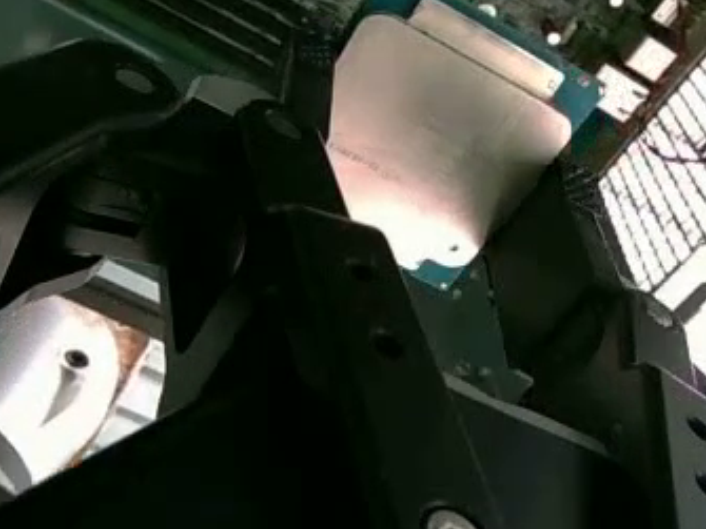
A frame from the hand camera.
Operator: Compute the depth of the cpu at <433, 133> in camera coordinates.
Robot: ~5.6 inches
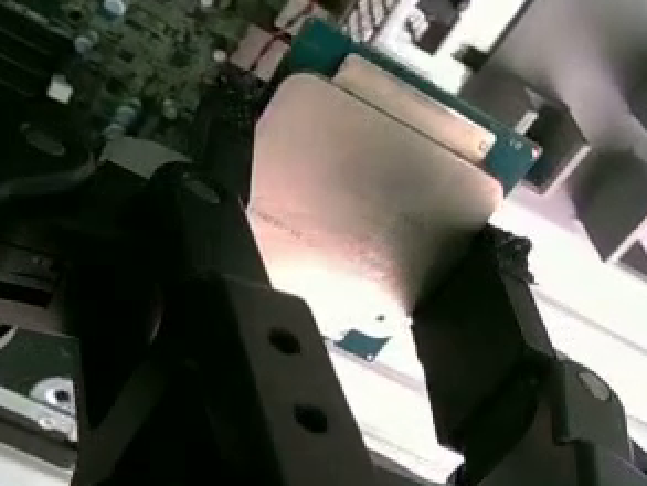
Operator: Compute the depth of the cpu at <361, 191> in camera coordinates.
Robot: ~5.7 inches
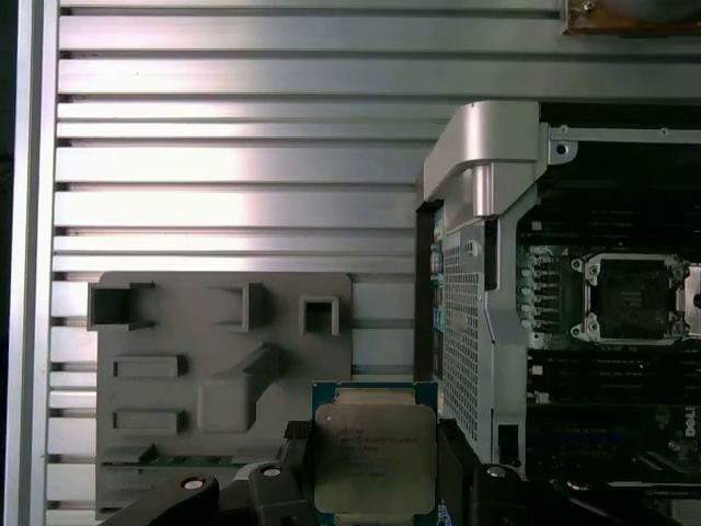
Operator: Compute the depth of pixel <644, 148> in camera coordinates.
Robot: ~8.8 inches
